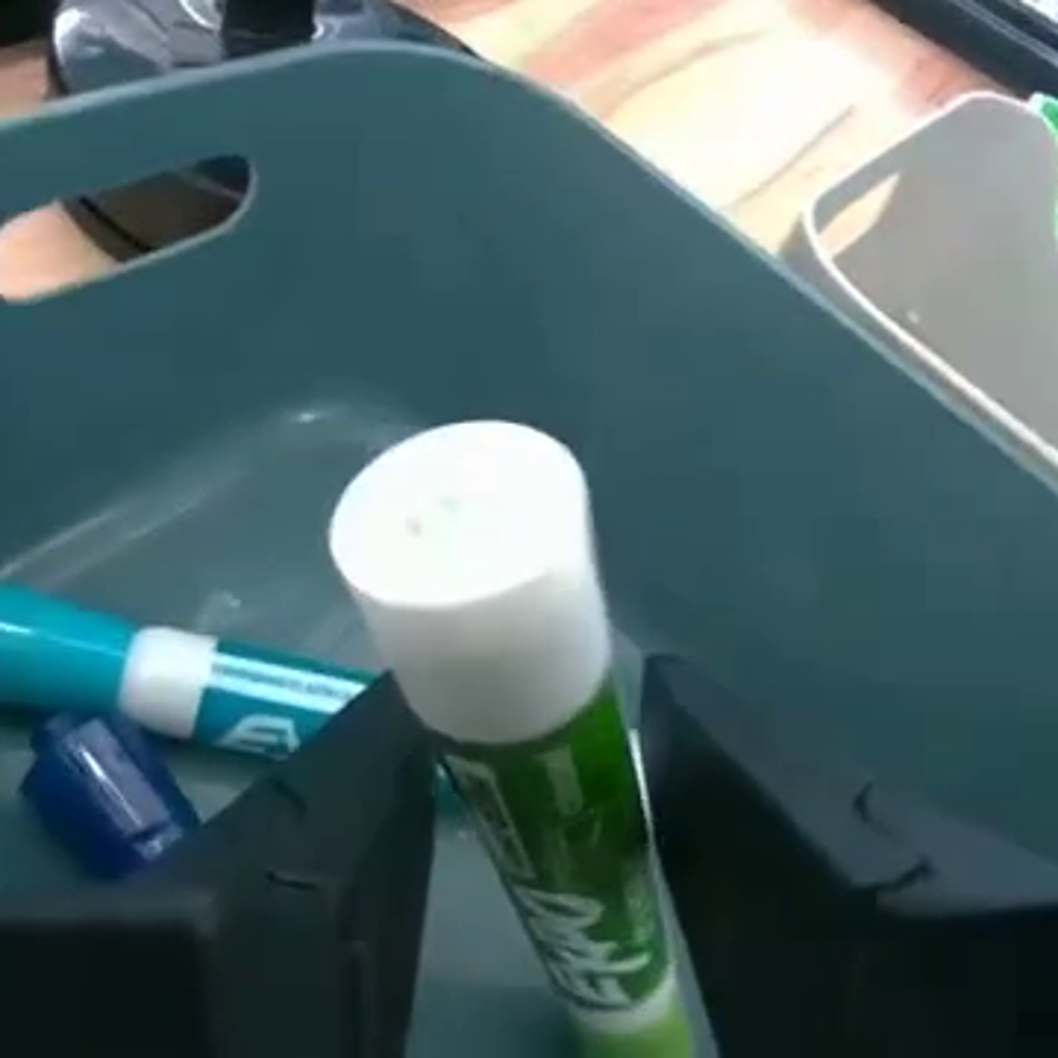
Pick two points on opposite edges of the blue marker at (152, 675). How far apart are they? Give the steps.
True span ≈ 1.6 cm
Opposite edges: (143, 723), (162, 628)
Span in the image = √((162 − 143)² + (723 − 628)²) = 97 px
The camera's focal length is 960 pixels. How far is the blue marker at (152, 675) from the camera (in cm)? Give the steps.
Distance = focal length × true span ÷ span in the image = 960 × 1.6 ÷ 97 = 15.8 cm
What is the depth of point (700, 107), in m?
0.38
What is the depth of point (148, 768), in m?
0.15
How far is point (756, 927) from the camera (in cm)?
7.6
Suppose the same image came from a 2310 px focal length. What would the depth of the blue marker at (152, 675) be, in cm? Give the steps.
Distance = focal length × true span ÷ span in the image = 2310 × 1.6 ÷ 97 = 38.1 cm
